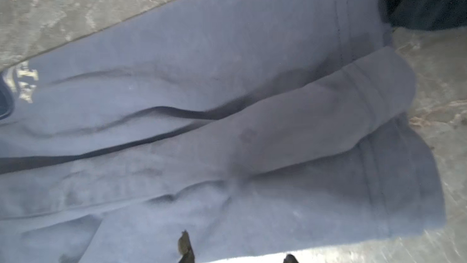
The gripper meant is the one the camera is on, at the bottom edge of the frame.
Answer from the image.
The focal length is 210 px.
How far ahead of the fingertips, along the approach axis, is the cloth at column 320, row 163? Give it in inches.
Roughly 1.8 in.
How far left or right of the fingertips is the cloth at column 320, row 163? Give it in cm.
For the cloth at column 320, row 163: 4.9 cm right.
